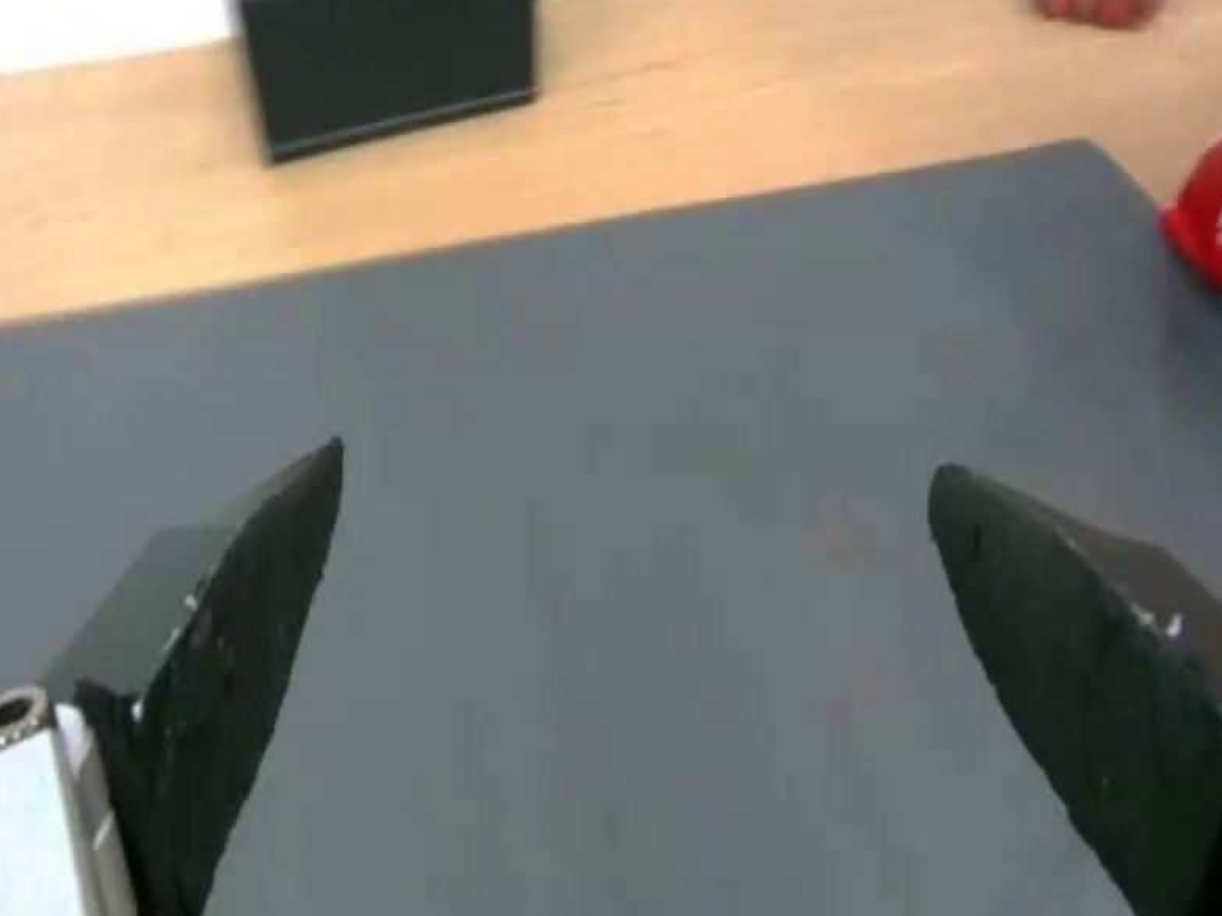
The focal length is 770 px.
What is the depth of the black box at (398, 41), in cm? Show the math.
Physical size ≈ 19.2 cm
Opposite edges: (245, 41), (534, 41)
Size in the image = 534 - 245 = 289 px
Distance = focal length · physical size / size in the image = 770 · 19.2 / 289 = 51.2 cm
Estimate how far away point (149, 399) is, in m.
0.419
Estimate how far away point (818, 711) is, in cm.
33.0
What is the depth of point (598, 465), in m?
0.395
